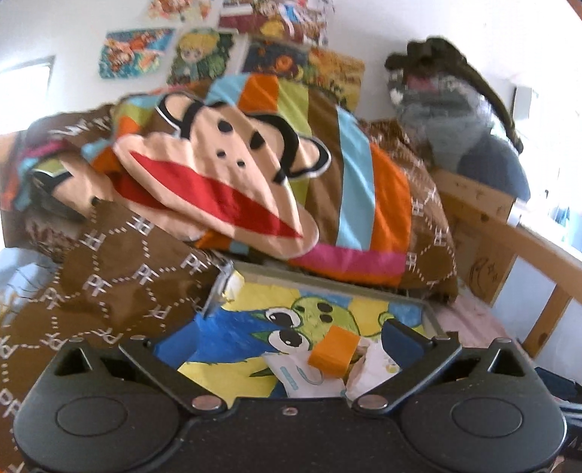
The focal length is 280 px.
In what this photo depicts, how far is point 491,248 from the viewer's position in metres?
0.59

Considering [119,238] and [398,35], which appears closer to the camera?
[119,238]

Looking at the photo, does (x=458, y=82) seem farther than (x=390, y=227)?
Yes

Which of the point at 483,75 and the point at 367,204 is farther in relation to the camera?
the point at 483,75

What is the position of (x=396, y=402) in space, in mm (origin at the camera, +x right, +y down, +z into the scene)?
(25, 39, 56)

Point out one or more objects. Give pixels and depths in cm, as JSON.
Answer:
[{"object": "shallow grey tray", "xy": [325, 282], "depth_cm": 45.0}, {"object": "monkey-face quilt", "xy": [219, 181], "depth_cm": 42.3}]

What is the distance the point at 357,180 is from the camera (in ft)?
1.62

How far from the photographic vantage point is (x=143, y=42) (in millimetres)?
924

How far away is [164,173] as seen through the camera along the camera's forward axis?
0.38 m

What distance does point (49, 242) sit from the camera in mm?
361

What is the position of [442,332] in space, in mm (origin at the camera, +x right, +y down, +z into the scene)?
(243, 151, 387)

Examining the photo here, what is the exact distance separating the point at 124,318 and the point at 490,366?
0.37 meters

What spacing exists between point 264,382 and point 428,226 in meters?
0.39

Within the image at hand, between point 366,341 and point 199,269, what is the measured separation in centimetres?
26.1

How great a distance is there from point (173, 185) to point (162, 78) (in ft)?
3.18

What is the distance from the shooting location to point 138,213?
1.231 ft

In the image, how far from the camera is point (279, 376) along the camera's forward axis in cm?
27.7

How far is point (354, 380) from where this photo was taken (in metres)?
0.28
